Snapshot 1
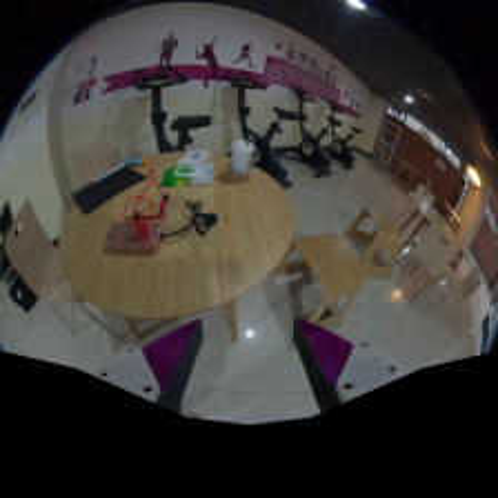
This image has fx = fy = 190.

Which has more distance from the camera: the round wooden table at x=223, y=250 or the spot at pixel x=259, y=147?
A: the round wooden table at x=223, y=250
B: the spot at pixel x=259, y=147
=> B
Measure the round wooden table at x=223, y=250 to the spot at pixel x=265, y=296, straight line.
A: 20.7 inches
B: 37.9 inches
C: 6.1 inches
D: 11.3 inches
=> B
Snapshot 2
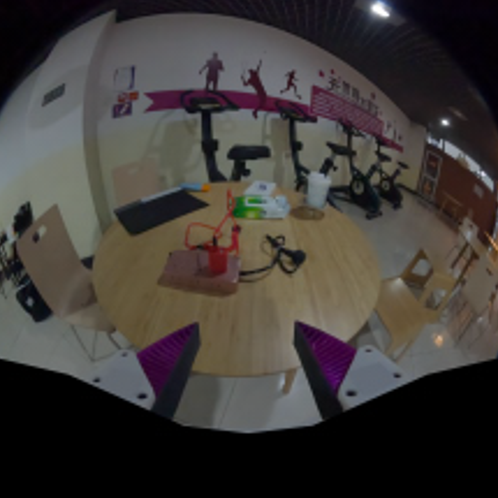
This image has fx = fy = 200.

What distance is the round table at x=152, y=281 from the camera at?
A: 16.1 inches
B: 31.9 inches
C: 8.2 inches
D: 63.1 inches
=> A
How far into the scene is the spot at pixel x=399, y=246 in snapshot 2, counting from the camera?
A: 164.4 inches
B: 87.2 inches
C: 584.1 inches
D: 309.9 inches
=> B
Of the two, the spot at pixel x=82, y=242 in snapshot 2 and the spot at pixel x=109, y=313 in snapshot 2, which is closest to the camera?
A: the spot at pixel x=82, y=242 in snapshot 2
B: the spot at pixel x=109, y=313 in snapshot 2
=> B
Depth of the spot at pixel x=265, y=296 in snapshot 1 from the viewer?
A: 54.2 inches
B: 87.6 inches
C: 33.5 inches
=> A
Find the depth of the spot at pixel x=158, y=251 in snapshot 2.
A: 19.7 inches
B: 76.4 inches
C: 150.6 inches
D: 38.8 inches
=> A
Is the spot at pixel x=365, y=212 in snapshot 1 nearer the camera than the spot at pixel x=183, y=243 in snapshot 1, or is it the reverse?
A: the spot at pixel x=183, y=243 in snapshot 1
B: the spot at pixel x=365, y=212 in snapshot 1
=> A
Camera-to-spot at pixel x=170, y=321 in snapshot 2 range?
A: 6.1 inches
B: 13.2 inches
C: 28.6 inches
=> B
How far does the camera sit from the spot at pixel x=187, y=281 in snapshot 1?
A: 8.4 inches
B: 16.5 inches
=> B
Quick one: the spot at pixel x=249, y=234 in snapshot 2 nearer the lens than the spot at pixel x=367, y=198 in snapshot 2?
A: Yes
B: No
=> A
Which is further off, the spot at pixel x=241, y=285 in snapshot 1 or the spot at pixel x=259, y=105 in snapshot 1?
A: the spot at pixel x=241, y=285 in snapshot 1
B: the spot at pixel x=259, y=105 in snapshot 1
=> B
